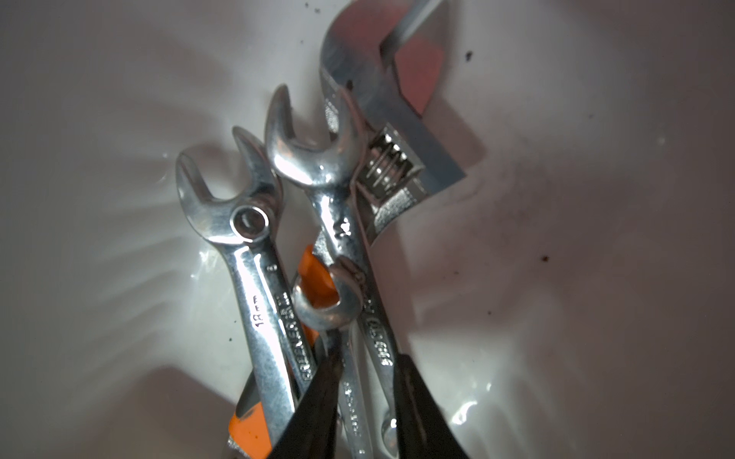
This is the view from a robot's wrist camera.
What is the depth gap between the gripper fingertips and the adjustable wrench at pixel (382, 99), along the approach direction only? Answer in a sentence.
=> Along the gripper's pointing direction, the adjustable wrench at pixel (382, 99) lies ahead of the fingertips by 2 cm.
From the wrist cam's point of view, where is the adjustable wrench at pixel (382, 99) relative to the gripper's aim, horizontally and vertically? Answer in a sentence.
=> For the TCP to aim directly at the adjustable wrench at pixel (382, 99), the required in-plane correction is 1 cm to the right and 9 cm up.
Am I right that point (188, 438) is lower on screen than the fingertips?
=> Yes.
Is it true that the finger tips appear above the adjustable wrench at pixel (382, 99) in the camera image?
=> No.
